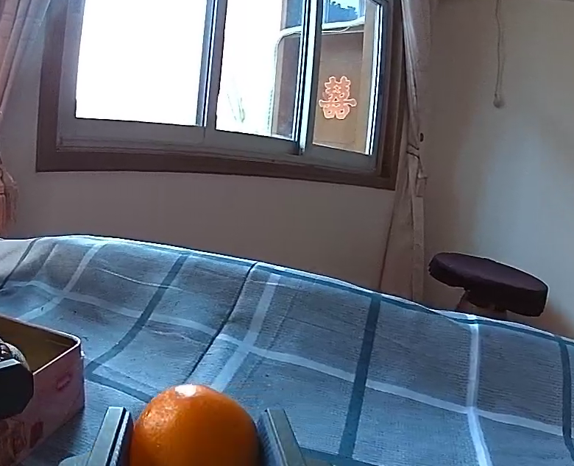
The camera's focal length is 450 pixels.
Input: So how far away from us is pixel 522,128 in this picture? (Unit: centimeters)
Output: 220.5 centimeters
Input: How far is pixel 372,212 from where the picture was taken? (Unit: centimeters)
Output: 234.9 centimeters
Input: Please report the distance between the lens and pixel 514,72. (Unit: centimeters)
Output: 220.0 centimeters
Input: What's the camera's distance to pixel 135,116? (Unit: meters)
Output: 1.399 meters
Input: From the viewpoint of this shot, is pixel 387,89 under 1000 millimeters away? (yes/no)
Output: no
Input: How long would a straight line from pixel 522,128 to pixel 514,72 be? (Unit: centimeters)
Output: 32.2 centimeters
